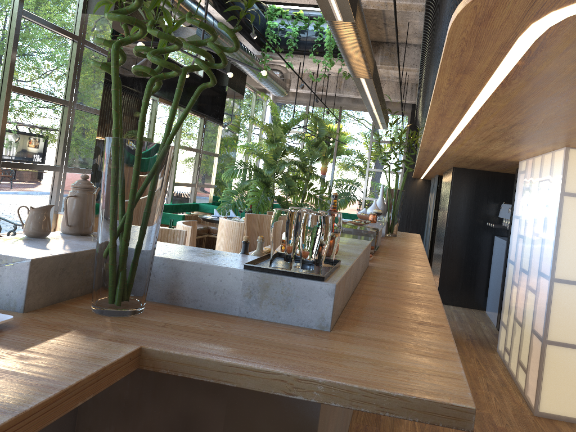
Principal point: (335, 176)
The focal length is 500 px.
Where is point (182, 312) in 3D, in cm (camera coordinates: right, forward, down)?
(-49, 159, 43)

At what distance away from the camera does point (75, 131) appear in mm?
6213

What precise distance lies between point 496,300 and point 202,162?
6.35 metres

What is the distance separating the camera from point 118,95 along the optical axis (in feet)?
4.80

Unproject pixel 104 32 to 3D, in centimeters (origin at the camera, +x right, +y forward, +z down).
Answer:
(-287, 621, -179)

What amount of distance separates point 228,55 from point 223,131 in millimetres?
2092

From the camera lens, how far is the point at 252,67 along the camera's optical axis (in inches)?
214

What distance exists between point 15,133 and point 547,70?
563cm

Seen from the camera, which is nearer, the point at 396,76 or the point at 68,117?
the point at 68,117

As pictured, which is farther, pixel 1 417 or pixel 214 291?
pixel 214 291

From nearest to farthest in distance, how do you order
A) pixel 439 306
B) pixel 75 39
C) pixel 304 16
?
pixel 439 306 → pixel 75 39 → pixel 304 16

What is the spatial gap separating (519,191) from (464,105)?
2821mm

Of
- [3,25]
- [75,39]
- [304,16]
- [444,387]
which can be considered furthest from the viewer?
[304,16]

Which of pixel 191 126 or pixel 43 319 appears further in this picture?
pixel 191 126

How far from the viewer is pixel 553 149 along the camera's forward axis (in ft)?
13.1

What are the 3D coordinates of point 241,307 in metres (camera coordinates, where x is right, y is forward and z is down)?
(-0.31, 1.63, 0.43)

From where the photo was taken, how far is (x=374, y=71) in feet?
12.0

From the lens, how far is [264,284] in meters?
1.62

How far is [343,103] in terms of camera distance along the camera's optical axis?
14014 millimetres

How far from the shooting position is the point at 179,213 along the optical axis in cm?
967

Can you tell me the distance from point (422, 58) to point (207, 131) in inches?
197

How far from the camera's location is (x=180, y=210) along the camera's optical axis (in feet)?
30.4

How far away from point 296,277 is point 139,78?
20.2ft
